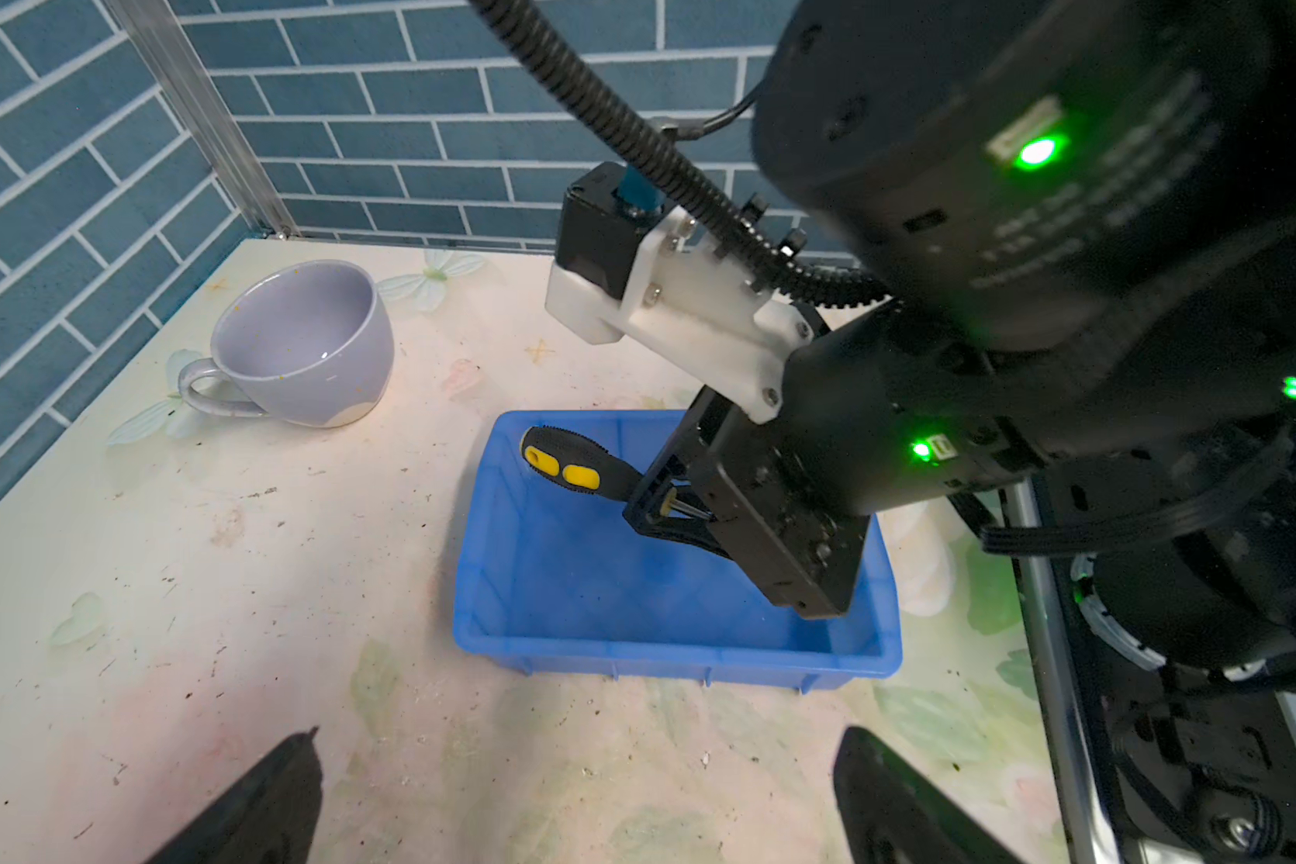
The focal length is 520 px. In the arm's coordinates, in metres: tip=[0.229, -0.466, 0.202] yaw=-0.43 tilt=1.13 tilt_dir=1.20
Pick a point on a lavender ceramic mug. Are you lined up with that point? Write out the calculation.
Lavender ceramic mug: pixel (305, 341)
Spot straight below the gripper: (622, 820)
Gap right in the image ≈ -0.236 m
Gap up in the image ≈ 0.304 m
Image right, in the arm's axes = (cos(yaw), sin(yaw)) = (cos(-0.43), sin(-0.43)) = (0.909, -0.417)
Image up, in the arm's axes = (-sin(yaw), cos(yaw)) = (0.417, 0.909)
Move = gap right × image right + gap up × image up = -0.236 × (0.909, -0.417) + 0.304 × (0.417, 0.909) = (-0.088, 0.375) m
New position = tip + move = (0.229, -0.466) + (-0.088, 0.375) = (0.141, -0.091) m
Distance to move = √((-0.088)² + 0.375²) = 0.385 m
Lined up (within 0.02 m)? 0.385 ≥ 0.02, so no
